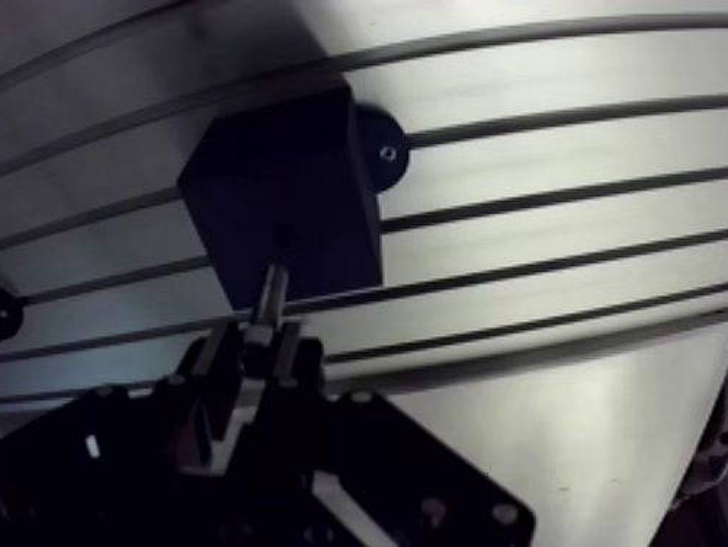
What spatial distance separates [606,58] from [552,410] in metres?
0.271

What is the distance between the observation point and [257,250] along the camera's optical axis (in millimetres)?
244

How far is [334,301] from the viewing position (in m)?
0.359

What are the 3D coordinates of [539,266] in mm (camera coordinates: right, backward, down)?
(113, -346, -5)

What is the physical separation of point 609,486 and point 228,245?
45.6 centimetres

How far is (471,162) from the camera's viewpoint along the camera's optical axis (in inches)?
11.69

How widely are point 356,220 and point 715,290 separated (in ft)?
0.970

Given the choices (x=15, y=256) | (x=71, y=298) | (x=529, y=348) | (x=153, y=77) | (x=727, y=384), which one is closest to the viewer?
(x=153, y=77)

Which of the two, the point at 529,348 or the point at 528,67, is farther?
the point at 529,348

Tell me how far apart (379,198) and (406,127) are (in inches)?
1.79

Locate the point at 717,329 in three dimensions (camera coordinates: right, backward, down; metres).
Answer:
(0.273, -0.366, 0.041)

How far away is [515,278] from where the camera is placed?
1.137ft

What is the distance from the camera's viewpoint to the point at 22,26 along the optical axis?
0.235 m

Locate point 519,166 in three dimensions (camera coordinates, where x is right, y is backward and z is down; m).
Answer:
(0.086, -0.298, -0.060)

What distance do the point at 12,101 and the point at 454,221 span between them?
0.881 ft

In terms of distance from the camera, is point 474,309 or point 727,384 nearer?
point 474,309

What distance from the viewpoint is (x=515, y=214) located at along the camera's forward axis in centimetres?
31.7

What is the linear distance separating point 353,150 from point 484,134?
0.095m

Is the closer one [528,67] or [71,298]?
[528,67]

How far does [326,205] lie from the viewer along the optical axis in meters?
0.232

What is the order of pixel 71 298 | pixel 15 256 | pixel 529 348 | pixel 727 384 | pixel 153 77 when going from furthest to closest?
pixel 727 384
pixel 529 348
pixel 71 298
pixel 15 256
pixel 153 77

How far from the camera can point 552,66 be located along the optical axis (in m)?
0.261

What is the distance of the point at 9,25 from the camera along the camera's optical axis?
0.233m
